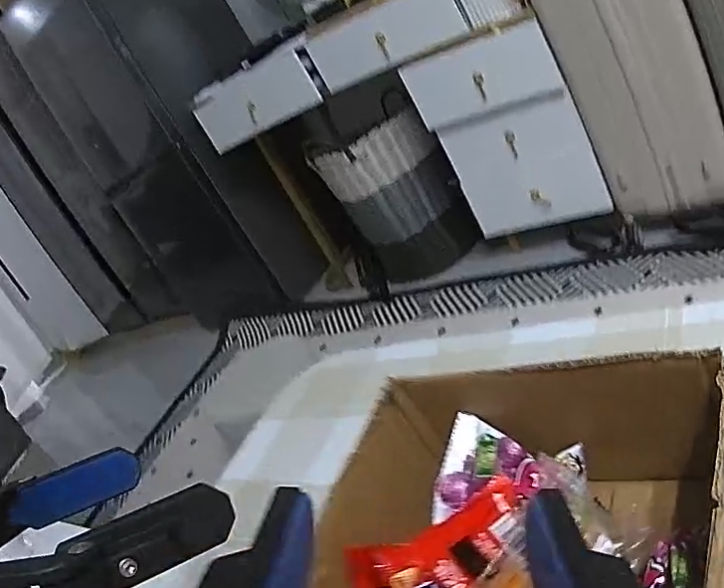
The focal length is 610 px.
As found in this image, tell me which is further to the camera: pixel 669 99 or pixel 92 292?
pixel 92 292

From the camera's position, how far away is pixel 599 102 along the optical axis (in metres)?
1.274

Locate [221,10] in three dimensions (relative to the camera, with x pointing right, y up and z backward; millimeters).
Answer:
(-551, 1089, -2118)

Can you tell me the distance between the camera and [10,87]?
2260 mm

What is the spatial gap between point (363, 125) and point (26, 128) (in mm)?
1646

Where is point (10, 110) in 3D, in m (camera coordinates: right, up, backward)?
(-1.602, 0.861, -2.355)

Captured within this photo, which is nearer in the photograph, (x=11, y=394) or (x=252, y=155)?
(x=252, y=155)

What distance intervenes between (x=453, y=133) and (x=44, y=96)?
166.3cm

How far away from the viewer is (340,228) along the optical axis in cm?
207.6

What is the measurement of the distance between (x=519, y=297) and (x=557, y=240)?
10.49 inches

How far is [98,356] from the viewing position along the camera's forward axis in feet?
10.606

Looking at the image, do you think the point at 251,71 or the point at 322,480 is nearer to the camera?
the point at 322,480

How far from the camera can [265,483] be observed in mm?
552

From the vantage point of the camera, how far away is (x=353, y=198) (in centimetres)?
179.5

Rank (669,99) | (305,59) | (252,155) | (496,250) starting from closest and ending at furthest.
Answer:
(669,99), (305,59), (496,250), (252,155)

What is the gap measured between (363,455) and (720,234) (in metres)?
1.254

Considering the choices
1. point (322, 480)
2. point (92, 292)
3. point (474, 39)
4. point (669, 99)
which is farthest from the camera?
point (92, 292)

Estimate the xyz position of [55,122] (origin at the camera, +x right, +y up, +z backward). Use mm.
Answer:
(-1294, 740, -2268)

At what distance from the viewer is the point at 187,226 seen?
220.8 centimetres

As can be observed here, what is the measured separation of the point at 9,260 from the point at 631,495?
3.623 metres

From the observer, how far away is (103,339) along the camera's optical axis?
3.284 metres

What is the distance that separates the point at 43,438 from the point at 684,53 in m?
3.049

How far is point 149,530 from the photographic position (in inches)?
4.84
